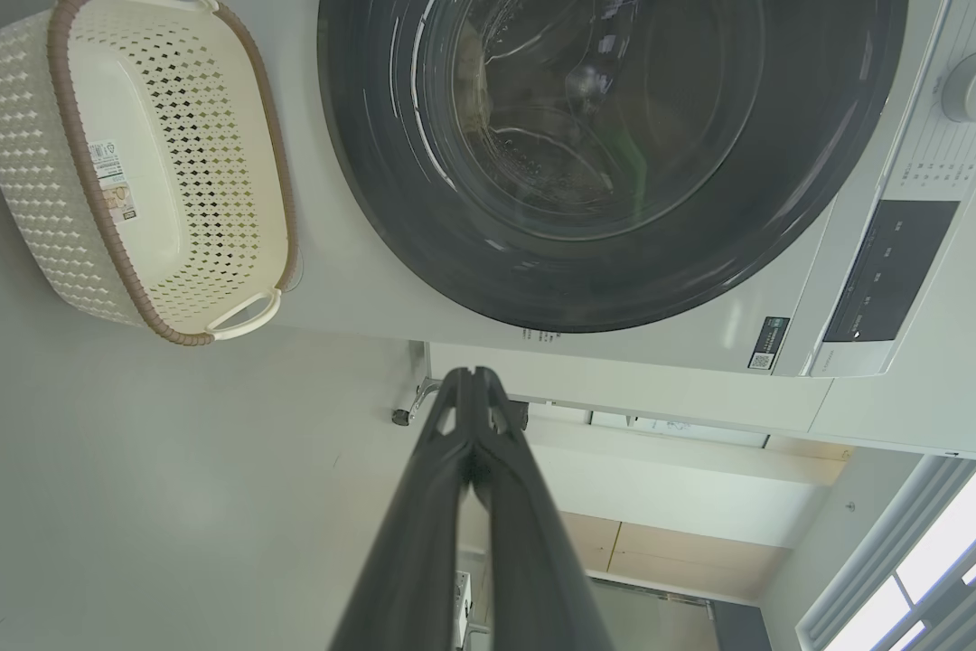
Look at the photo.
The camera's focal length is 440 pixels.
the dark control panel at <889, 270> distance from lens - 40.5cm
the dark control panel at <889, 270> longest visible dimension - 14.5cm
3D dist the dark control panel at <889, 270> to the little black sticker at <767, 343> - 12.5cm
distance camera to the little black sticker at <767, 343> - 46.3cm
